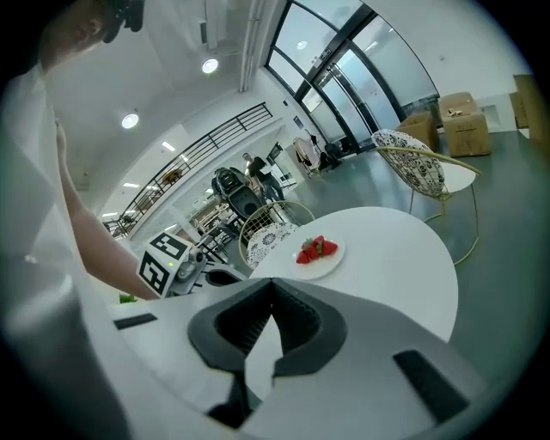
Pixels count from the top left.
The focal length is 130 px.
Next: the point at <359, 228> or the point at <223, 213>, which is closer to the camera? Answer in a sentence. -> Depth-wise, of the point at <359, 228> and the point at <223, 213>, the nearer is the point at <359, 228>.
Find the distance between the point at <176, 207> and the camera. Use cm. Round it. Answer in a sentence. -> From the viewpoint of this photo, the point at <176, 207> is 400 cm away.
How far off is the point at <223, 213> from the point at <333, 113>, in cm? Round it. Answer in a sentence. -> Taking depth into account, the point at <333, 113> and the point at <223, 213> are 467 cm apart.
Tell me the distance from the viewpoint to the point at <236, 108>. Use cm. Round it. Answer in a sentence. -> The distance from the camera to the point at <236, 108> comes out to 404 cm.
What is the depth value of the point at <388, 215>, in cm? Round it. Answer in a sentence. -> Relative to the camera, the point at <388, 215> sits at a depth of 25 cm.
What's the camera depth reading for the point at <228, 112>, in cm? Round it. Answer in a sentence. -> The camera sees the point at <228, 112> at a depth of 399 cm.
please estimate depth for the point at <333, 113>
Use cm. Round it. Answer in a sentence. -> The point at <333, 113> has a depth from the camera of 289 cm.
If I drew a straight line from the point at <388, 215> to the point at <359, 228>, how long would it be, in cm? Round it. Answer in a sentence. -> The estimated distance from the point at <359, 228> to the point at <388, 215> is 8 cm.
